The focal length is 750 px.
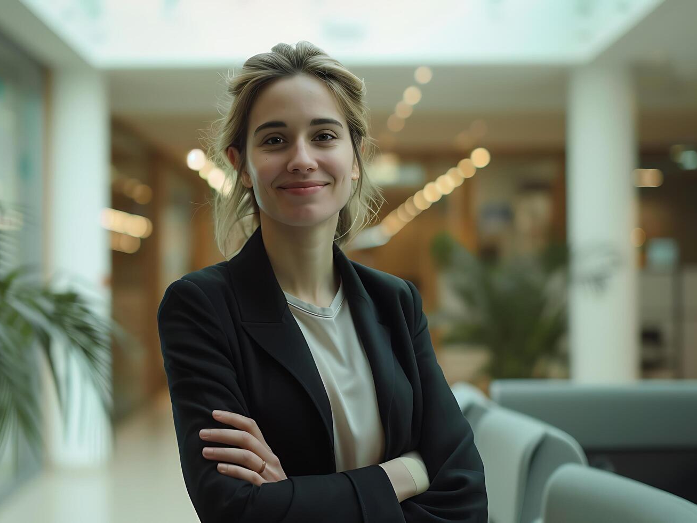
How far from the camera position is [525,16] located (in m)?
6.07

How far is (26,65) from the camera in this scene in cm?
572

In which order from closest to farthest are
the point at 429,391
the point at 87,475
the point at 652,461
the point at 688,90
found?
1. the point at 429,391
2. the point at 652,461
3. the point at 87,475
4. the point at 688,90

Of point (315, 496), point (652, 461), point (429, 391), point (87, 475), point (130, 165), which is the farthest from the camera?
point (130, 165)

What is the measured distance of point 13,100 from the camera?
5682mm

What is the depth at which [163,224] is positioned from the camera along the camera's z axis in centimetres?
1011

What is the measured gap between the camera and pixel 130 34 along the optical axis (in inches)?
235

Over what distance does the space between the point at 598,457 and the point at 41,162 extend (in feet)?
16.6

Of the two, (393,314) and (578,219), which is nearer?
(393,314)

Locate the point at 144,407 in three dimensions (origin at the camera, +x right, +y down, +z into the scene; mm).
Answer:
(-2546, 1824, 9242)

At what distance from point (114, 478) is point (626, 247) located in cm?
443

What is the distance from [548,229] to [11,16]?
7.38 meters

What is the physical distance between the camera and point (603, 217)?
6226mm

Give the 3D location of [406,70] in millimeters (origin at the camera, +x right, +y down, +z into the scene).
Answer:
(473, -1578, 6214)

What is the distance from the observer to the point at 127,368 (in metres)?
8.24

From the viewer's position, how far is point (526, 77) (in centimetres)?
654

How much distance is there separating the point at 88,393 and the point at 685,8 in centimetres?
498

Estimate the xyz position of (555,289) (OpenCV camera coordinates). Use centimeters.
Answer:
(190, 26, 697)

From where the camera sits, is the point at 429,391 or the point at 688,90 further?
the point at 688,90

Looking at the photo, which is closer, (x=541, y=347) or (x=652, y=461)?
(x=652, y=461)

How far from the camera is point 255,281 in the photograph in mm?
1312

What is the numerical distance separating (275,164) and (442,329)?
8.91 metres

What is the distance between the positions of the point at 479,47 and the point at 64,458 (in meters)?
4.69
